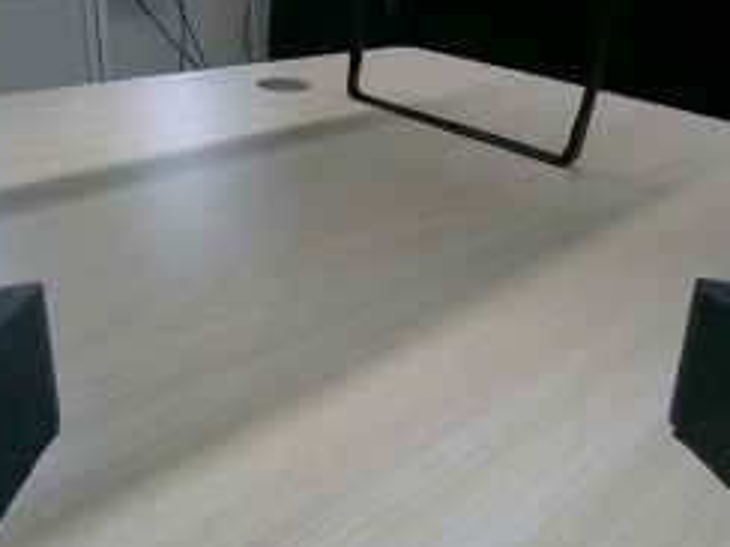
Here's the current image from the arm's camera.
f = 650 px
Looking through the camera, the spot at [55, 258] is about 27cm away.
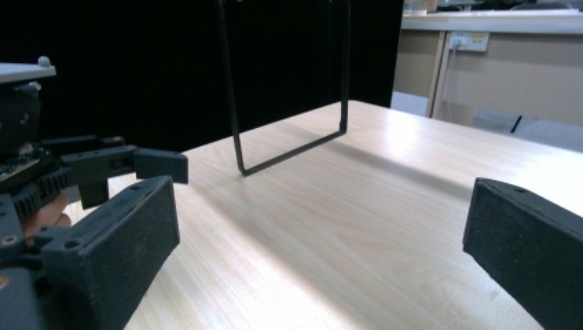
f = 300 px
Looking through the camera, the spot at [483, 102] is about 150cm away.
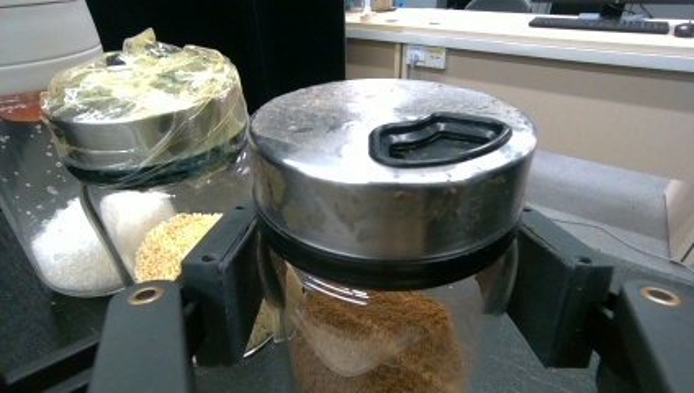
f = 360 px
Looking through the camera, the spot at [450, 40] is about 139cm away.
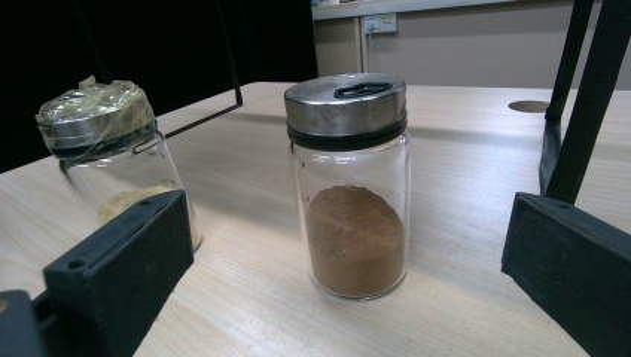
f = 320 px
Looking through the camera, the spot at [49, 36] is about 101cm away.
